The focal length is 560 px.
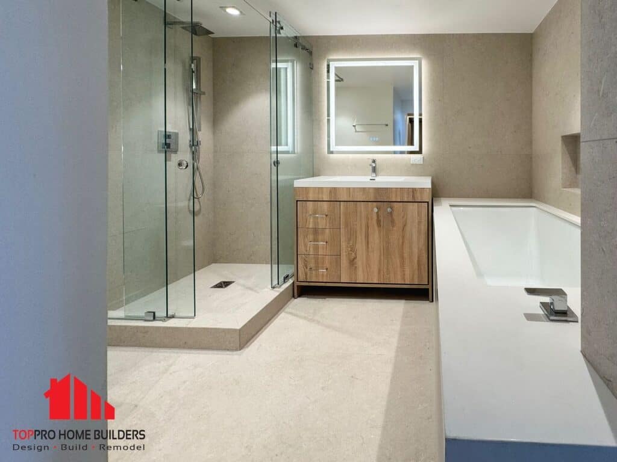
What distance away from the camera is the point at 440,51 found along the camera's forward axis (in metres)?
4.95

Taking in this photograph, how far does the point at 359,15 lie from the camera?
14.4ft

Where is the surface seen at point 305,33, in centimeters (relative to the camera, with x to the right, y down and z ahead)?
(-3, -178, 501)

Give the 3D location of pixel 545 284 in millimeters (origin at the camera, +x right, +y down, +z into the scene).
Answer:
(1600, 364, 3754)

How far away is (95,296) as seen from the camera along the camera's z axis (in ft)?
3.61

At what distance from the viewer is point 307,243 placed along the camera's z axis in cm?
437

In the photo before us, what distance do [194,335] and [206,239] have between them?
7.36 feet

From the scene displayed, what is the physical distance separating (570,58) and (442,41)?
154 centimetres

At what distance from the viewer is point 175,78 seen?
3088mm

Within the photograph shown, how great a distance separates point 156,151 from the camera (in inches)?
119

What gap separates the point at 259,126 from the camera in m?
5.25

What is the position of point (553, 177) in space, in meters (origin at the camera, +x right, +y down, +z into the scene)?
(1.84, -0.40, 4.17)

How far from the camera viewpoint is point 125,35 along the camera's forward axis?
295 centimetres

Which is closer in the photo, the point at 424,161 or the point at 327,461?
the point at 327,461

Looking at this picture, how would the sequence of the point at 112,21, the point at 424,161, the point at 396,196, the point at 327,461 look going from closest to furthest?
the point at 327,461 → the point at 112,21 → the point at 396,196 → the point at 424,161

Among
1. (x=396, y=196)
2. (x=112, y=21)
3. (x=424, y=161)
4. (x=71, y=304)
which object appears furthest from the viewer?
(x=424, y=161)

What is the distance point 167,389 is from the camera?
2523mm

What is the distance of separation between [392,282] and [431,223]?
0.54m

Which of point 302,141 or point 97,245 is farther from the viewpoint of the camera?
point 302,141

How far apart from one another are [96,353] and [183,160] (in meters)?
2.17

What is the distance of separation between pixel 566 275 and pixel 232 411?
2068mm

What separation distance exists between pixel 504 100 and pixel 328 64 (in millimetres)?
1593

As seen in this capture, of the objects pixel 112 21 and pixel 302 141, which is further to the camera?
pixel 302 141
